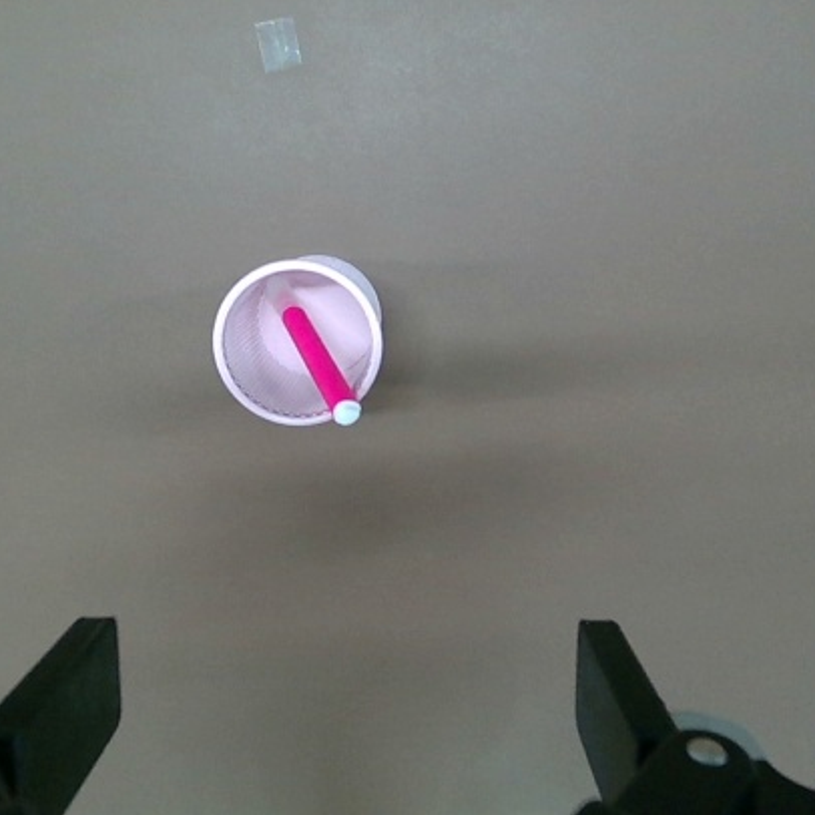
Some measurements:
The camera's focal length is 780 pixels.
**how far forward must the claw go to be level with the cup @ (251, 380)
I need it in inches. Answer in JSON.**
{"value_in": 11.0}

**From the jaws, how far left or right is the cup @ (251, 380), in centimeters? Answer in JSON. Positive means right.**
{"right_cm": -7.4}

